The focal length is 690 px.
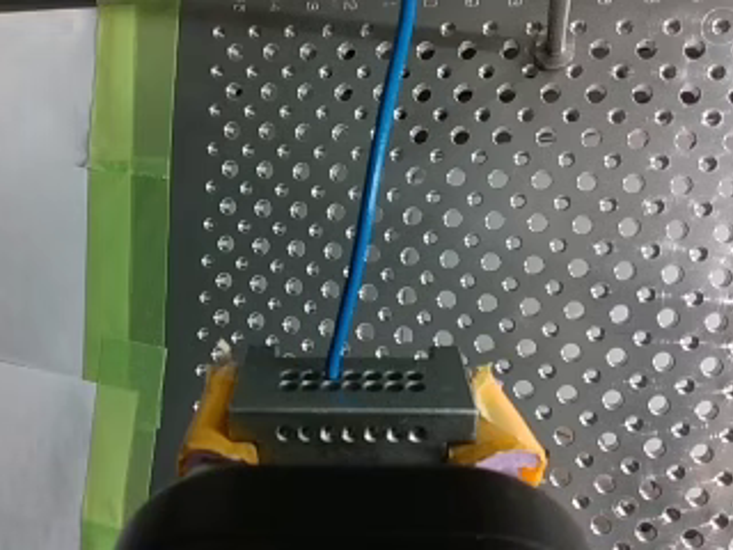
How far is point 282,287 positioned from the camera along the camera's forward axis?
362mm

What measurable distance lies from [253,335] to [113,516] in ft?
0.451

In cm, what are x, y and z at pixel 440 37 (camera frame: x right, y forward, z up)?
(3.6, 34.1, 11.5)

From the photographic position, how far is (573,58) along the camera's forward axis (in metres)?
0.328

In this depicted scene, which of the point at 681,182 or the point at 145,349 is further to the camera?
the point at 145,349

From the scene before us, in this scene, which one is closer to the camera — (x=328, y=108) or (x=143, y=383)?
(x=328, y=108)

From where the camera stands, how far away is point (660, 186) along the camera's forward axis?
1.053ft

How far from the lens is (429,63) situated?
0.342m

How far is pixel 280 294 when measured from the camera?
0.363m

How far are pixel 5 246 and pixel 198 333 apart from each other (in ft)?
0.435

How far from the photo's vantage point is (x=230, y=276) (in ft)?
1.212

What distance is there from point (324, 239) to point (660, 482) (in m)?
0.198

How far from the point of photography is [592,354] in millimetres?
329

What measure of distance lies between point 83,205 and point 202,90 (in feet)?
0.313

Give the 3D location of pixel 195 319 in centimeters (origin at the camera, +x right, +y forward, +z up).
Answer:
(-9.3, 37.4, -2.4)

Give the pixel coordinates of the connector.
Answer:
[353, 397]

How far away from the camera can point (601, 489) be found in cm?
33.1

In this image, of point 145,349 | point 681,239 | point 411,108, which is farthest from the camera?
point 145,349
